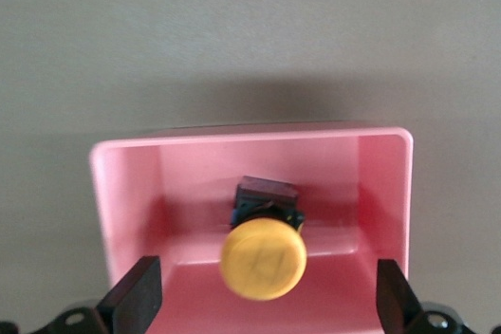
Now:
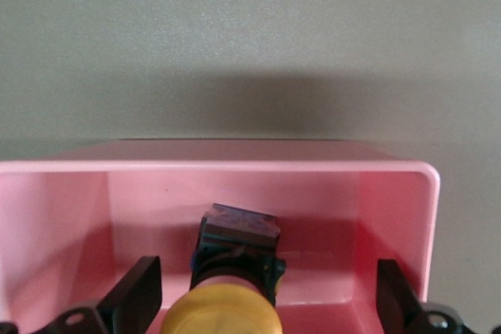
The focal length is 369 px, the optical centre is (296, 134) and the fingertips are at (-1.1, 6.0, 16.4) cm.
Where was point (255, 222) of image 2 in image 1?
[278, 187]
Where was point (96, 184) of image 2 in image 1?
[154, 163]
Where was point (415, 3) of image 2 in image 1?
[395, 8]
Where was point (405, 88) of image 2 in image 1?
[391, 77]
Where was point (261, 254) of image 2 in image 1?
[285, 208]
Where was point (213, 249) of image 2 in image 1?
[248, 205]
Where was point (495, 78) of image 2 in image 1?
[463, 65]
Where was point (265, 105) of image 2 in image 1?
[280, 96]
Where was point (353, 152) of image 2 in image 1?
[349, 124]
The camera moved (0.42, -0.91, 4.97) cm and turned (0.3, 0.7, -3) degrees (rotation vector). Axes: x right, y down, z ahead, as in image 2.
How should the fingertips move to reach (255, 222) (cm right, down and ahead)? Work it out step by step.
Match in image 1: (278, 187)
Lens distortion: small
With the camera's turn undone = (278, 187) rotated by (-0.3, -0.7, 3) degrees = (271, 188)
Shift in y = 188 - 222 = -34 px
Pixels from centre = 188 - 134 = 54 px
Depth = (focal length * move down - pixels from centre * move ahead) / shift = (369 * (-0.91) - 54 * 4.97) / (-34) = (-335.79 - 268.38) / (-34) = -604.17 / (-34) = 17.8 cm
Right of the camera = (x - centre x) * depth / focal length = (255 - 296) * 17.8 / 369 = -2.0 cm
Down from the camera = (y - centre y) * depth / focal length = (222 - 134) * 17.8 / 369 = 4.2 cm
From the fingertips = (right, down, depth) - fingertips = (-2.0, 4.2, 17.8) - (-1.1, 6.0, 16.4) = (-0.9, -1.8, 1.4) cm
Is that point where the fingertips would close? no
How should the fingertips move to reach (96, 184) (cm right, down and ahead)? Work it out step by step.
Match in image 1: (154, 163)
Lens distortion: small
With the camera's turn undone = (154, 163) rotated by (-0.3, -0.7, 3) degrees = (147, 157)
Shift in x = 147 - 96 = 51 px
Pixels from centre = 147 - 296 = -149 px
Depth = (focal length * move right - pixels from centre * move ahead) / shift = (369 * 0.42 - (-149) * 4.97) / 51 = (154.98 - (-740.53)) / 51 = 895.51 / 51 = 17.6 cm
Right of the camera ~ -9.7 cm
Down from the camera ~ 2.4 cm
From the fingertips = (right, down, depth) - fingertips = (-9.7, 2.4, 17.6) - (-1.1, 6.0, 16.4) = (-8.6, -3.6, 1.2) cm
Is that point where the fingertips would close? no
